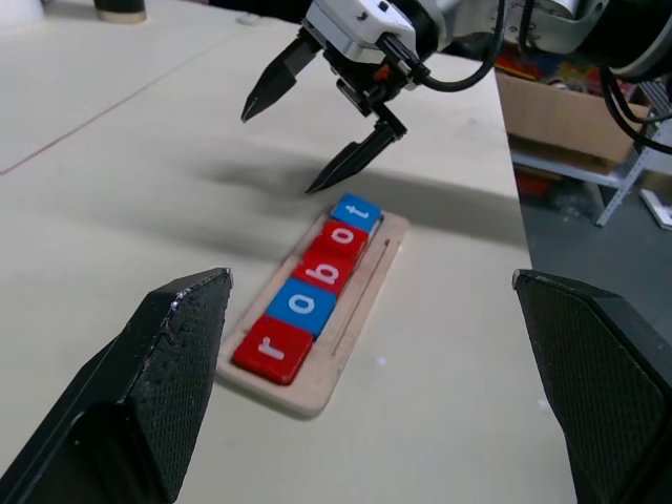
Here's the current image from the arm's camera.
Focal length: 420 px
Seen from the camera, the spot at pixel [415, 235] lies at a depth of 33 centimeters.
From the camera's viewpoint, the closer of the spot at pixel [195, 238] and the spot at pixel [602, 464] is the spot at pixel [602, 464].
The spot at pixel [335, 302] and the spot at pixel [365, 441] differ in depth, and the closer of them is the spot at pixel [365, 441].
